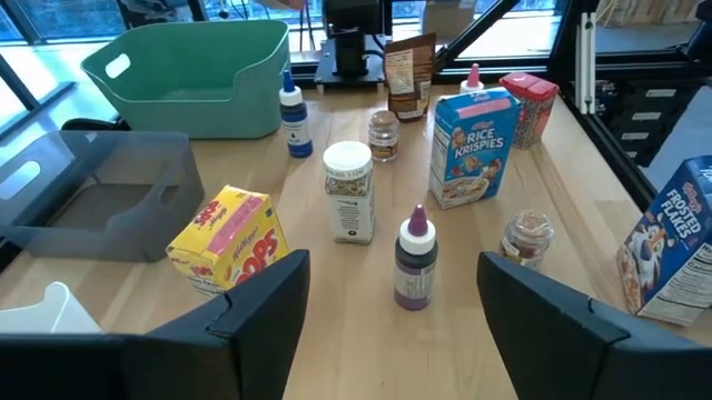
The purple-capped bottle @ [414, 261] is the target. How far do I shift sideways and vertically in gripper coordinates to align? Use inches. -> Shift 1.3 in to the right and 3.4 in down.
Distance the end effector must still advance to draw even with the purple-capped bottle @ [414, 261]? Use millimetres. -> Approximately 157 mm.
